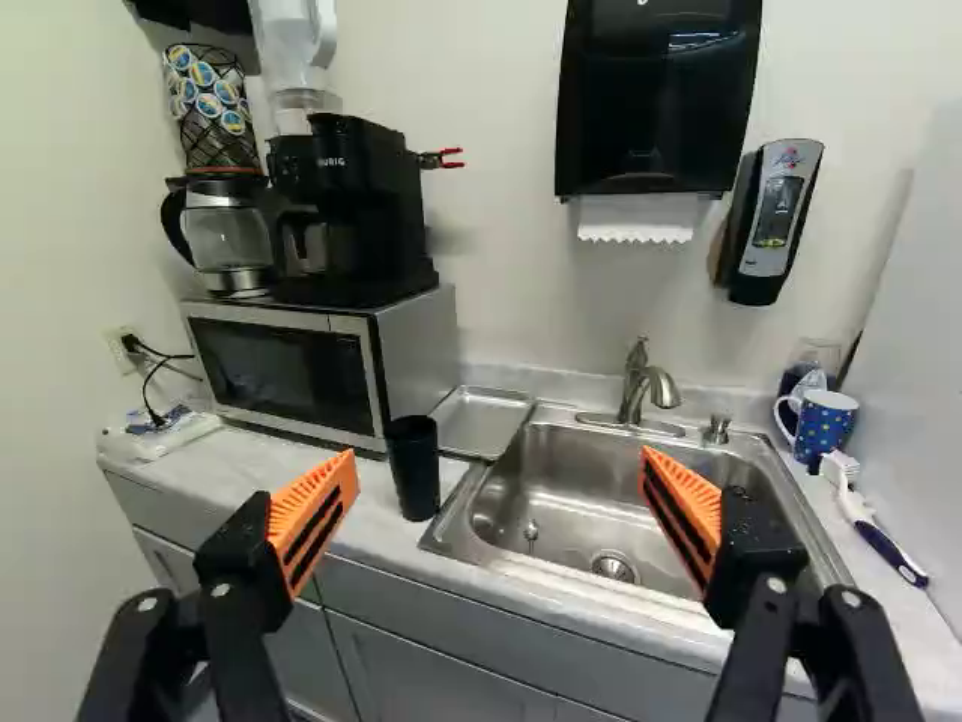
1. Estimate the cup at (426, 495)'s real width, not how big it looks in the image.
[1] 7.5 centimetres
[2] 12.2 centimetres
[1]
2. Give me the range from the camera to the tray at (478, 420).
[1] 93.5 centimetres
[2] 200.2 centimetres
[1]
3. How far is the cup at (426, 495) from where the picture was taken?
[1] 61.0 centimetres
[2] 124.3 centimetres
[1]
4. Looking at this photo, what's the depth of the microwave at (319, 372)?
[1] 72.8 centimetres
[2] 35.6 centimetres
[1]
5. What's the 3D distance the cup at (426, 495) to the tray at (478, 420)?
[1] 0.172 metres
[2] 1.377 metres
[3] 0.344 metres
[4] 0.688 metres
[3]
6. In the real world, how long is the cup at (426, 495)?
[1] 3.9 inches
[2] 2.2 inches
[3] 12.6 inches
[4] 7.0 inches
[4]
